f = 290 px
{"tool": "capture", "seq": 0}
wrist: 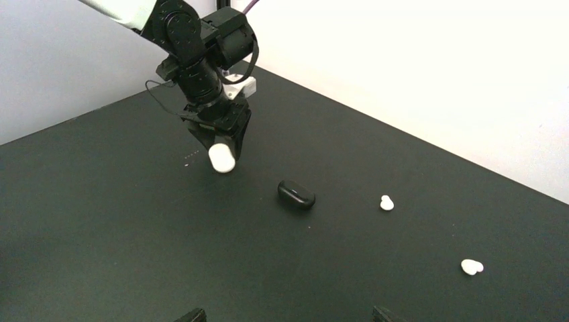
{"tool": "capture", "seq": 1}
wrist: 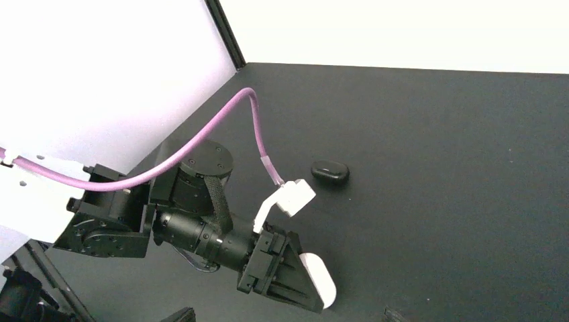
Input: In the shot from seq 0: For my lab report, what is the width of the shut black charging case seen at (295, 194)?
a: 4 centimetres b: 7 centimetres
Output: a
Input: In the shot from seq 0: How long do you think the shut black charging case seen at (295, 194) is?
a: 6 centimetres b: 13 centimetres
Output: a
